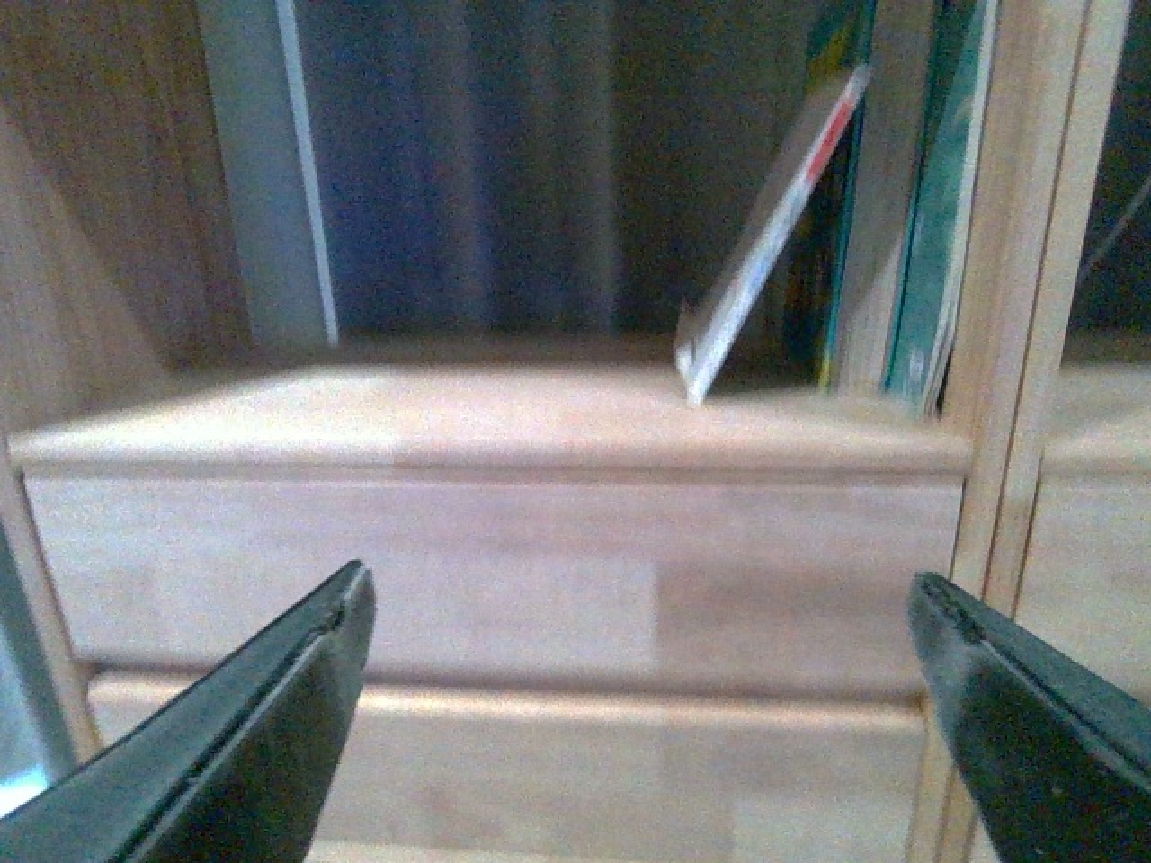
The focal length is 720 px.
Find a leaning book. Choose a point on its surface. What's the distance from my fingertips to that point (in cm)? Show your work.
Where the fingertips would meet: pixel (637, 592), depth ≈ 10.2 cm
Leaning book: pixel (770, 231), depth ≈ 42.2 cm
Forward = object depth − fingertip depth = 42.2 − 10.2 = 32.0 cm
Right of the fingertips ≈ 10.6 cm
Down from the fingertips ≈ -14.5 cm
Total distance = √(forward² + right² + down²) = √(32.0² + 10.6² + (-14.5)²) = 36.7 cm
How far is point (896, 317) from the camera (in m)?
0.447
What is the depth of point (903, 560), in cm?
39.4
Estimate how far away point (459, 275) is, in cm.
75.6
